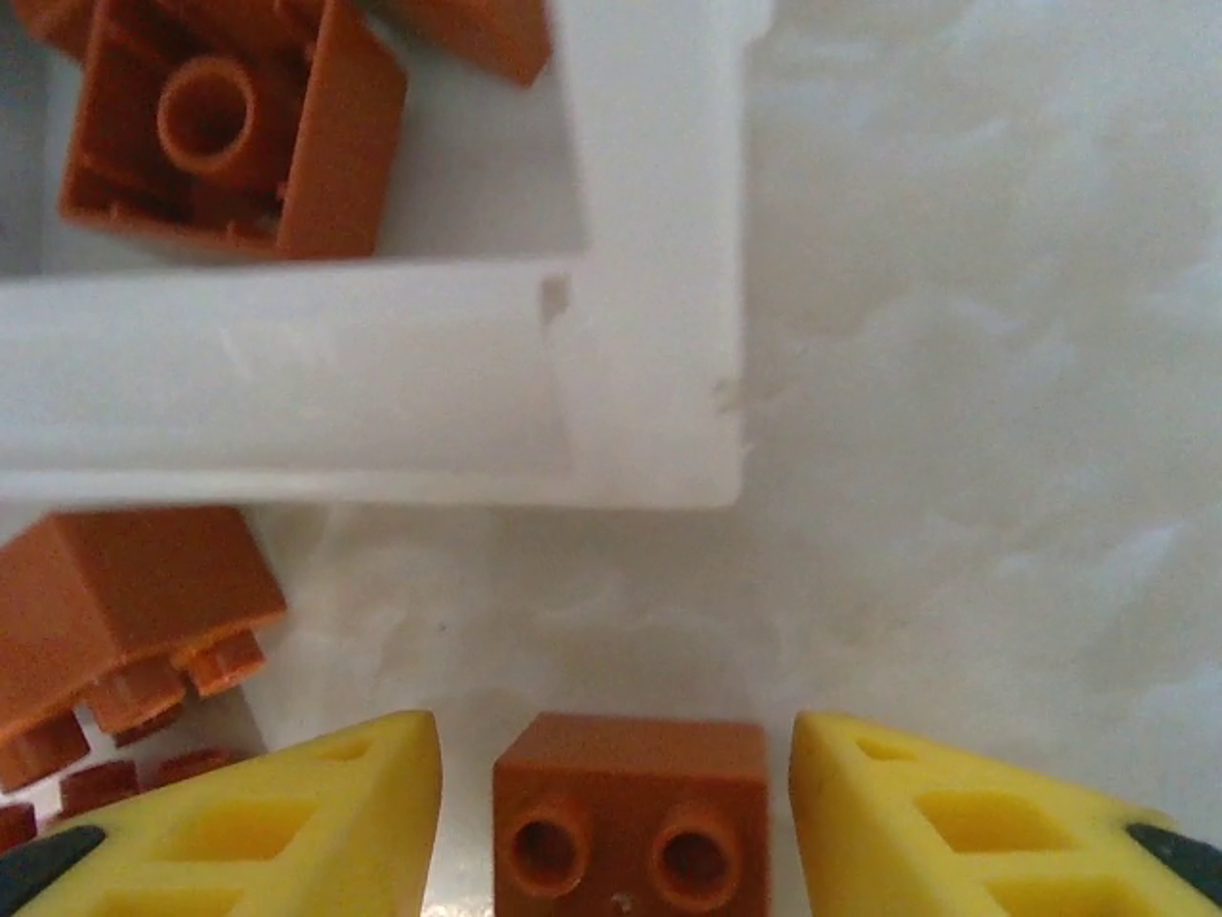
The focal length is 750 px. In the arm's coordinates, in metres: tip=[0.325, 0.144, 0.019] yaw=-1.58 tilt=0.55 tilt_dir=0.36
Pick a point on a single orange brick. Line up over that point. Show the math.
Single orange brick: pixel (631, 812)
Where the gripper would land: (616, 750)
Offset right in the picture ≈ 0.004 m
Offset up in the picture ≈ -0.002 m
Picture right, in the arm's axes = (cos(yaw), sin(yaw)) = (cos(-1.58), sin(-1.58)) = (-0.009, -1.000)
Picture up, in the arm's axes = (-sin(yaw), cos(yaw)) = (1.000, -0.009)
Move = offset right × picture right + offset up × picture up = 0.004 × (-0.009, -1.000) + (-0.002) × (1.000, -0.009) = (-0.002, -0.004) m
New position = tip + move = (0.325, 0.144) + (-0.002, -0.004) = (0.323, 0.140) m
Length of the move = √((-0.002)² + (-0.004)²) = 0.004 m
Lined up to begin with (within 0.02 m)? 0.004 < 0.02, so yes
